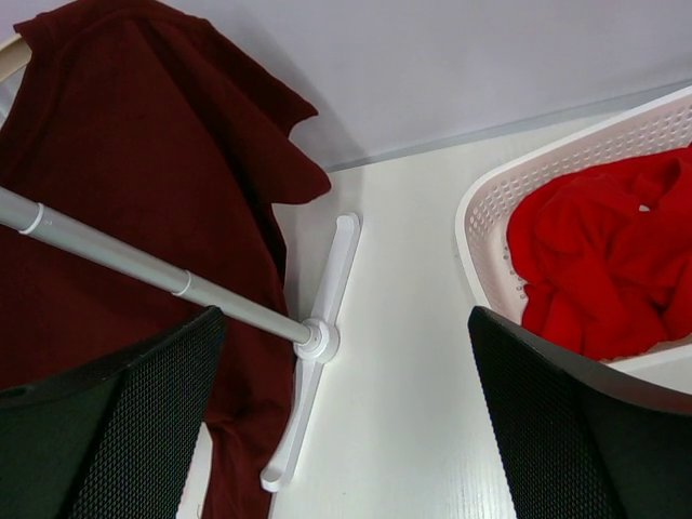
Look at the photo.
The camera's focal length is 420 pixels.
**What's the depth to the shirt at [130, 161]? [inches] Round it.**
14 in

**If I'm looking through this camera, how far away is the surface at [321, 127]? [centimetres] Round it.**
62 cm

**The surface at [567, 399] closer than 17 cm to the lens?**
yes

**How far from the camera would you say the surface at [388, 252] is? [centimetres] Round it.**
59 cm

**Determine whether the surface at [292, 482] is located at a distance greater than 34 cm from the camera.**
yes

